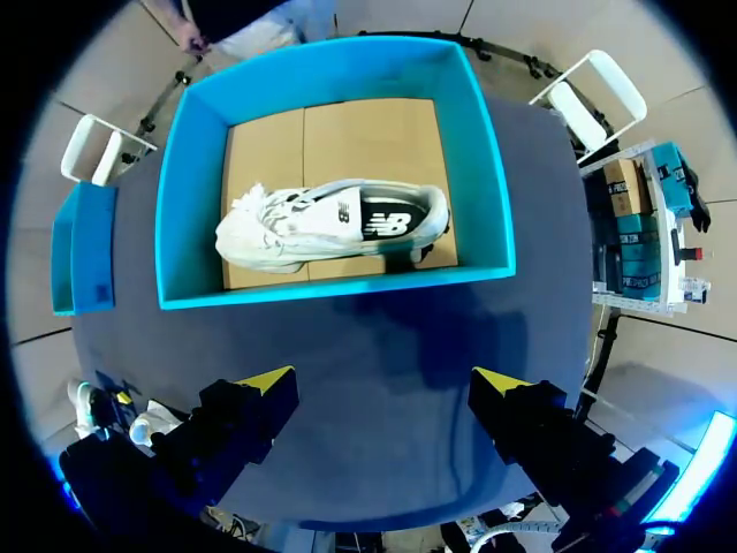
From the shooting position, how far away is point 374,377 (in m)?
0.343

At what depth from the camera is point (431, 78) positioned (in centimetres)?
25.9

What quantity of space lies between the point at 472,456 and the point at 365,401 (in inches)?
10.22

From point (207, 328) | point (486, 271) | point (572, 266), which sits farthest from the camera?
point (572, 266)

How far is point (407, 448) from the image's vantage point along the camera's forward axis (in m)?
0.356

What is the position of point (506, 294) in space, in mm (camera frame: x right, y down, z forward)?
(191, 17, 347)

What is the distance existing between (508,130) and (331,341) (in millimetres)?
467

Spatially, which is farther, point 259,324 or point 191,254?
point 259,324

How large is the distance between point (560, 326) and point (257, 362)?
530 millimetres

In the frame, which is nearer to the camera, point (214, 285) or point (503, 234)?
point (503, 234)

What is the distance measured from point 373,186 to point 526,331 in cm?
33.2

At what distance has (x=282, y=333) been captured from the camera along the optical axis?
0.330 meters

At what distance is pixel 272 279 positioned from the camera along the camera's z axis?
322 mm

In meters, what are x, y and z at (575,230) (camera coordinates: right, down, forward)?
(0.365, -0.101, 0.350)

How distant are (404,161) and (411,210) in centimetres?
9.7

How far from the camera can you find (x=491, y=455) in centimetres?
36.9

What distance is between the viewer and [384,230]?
0.282 meters

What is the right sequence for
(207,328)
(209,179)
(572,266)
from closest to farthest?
(209,179), (207,328), (572,266)

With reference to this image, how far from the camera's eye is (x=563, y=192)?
1.128 ft

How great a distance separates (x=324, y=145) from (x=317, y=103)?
0.085 metres

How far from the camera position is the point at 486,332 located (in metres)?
0.349

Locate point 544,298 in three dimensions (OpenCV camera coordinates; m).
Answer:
(0.276, 0.027, 0.353)

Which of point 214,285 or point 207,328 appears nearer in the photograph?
point 214,285
